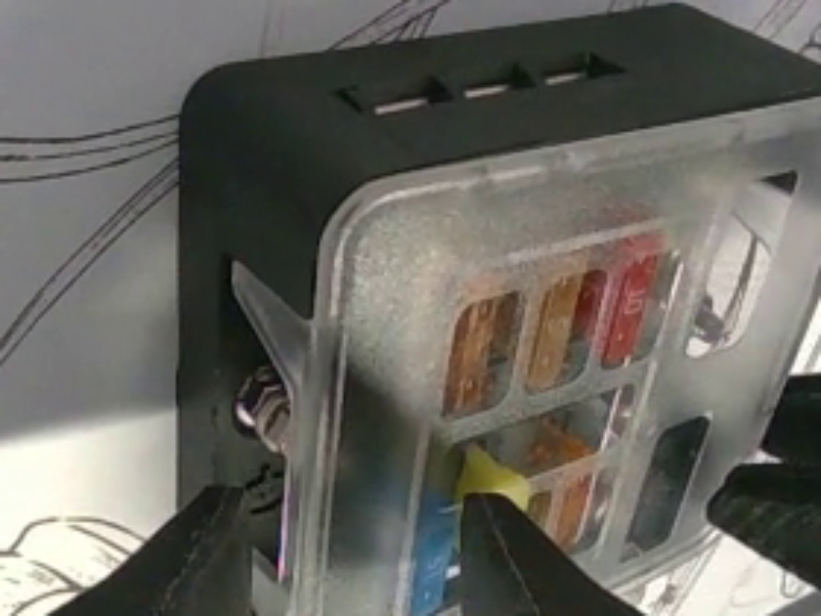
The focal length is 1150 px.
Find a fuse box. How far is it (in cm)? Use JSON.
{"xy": [517, 265], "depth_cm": 13.0}
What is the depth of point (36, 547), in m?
0.16
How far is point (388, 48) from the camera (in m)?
0.14
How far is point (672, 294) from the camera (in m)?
0.15
